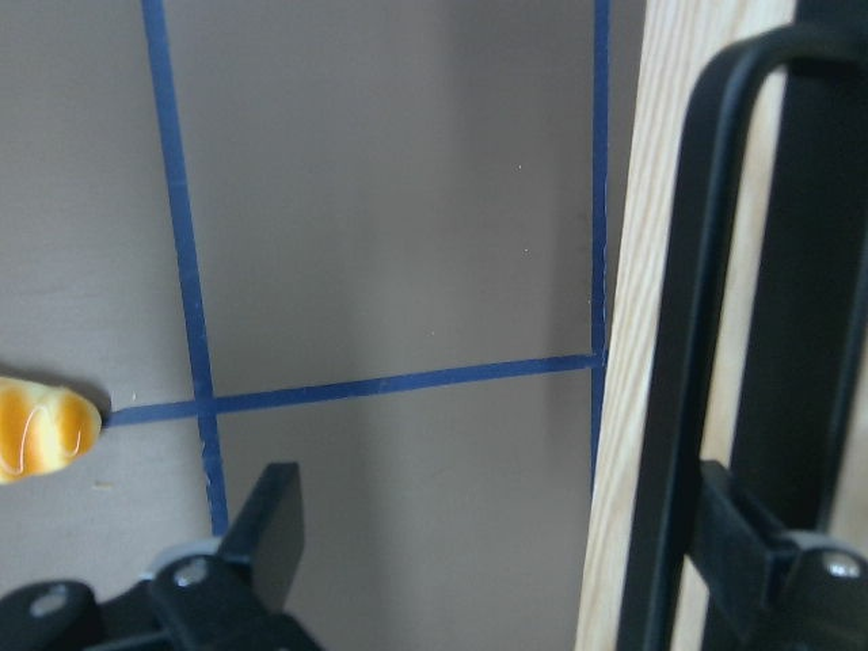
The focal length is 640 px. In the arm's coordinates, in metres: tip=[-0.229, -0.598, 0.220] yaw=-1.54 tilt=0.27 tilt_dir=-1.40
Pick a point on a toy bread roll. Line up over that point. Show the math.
Toy bread roll: pixel (49, 426)
Going straight down, the gripper lands at: (371, 329)
Gap right in the picture ≈ -0.165 m
Gap up in the picture ≈ -0.036 m
Picture right, in the arm's axes = (cos(yaw), sin(yaw)) = (cos(-1.54), sin(-1.54)) = (0.031, -1.000)
Picture up, in the arm's axes = (-sin(yaw), cos(yaw)) = (1.000, 0.031)
Move = gap right * picture right + gap up * picture up = -0.165 * (0.031, -1.000) + (-0.036) * (1.000, 0.031) = (-0.041, 0.164) m
Goal = tip + move = (-0.229, -0.598) + (-0.041, 0.164) = (-0.270, -0.434) m
Distance to move = sqrt((-0.041)^2 + 0.164^2) = 0.169 m
Lined up before the move (within 0.02 m)? 0.169 >= 0.02, so no
